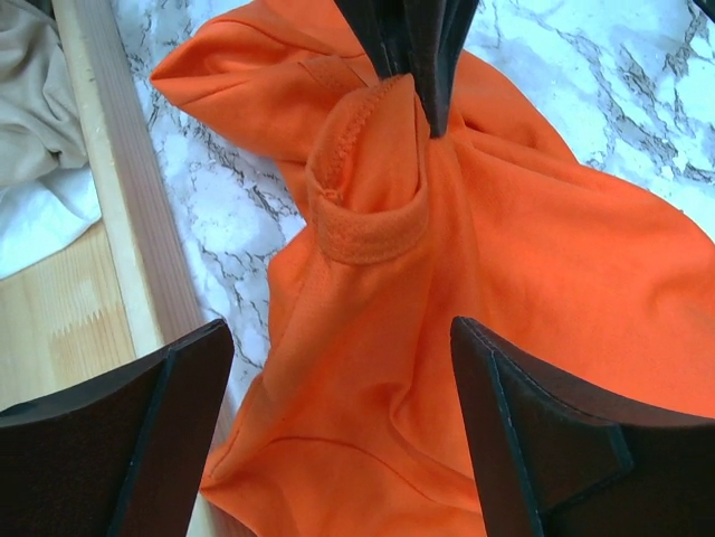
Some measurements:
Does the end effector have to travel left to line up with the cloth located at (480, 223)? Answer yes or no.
no
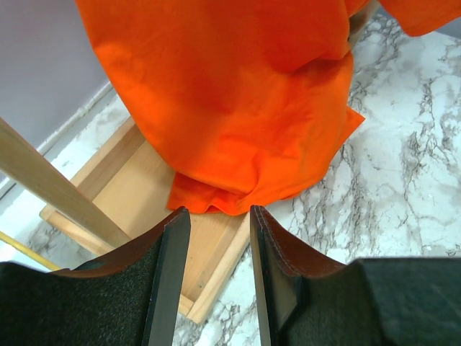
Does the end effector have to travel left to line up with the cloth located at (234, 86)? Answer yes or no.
no
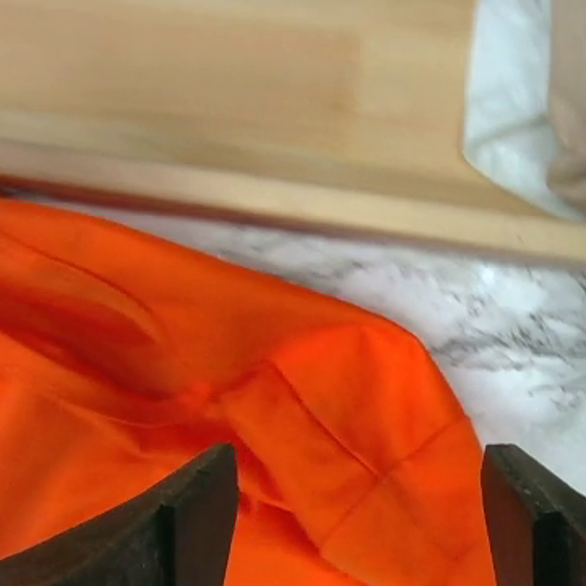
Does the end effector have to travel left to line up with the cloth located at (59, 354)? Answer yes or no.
yes
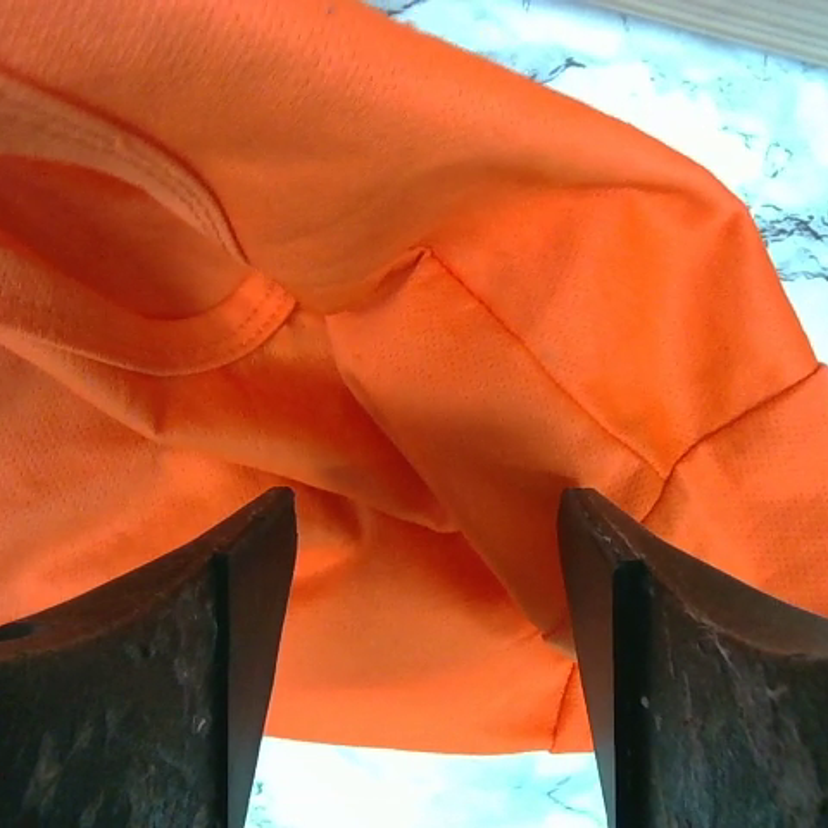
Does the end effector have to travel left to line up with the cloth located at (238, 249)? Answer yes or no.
yes
